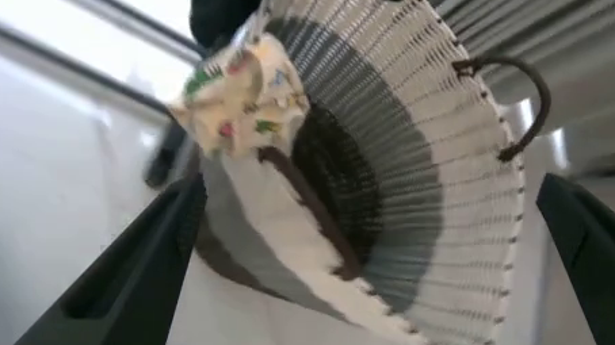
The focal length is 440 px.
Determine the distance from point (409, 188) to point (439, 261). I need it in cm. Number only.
20.3
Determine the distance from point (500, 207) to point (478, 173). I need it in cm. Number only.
9.4
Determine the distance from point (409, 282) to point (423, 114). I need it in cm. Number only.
35.8
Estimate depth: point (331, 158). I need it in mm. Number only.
1077
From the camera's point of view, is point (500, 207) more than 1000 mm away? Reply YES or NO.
NO
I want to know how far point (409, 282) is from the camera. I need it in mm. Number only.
873
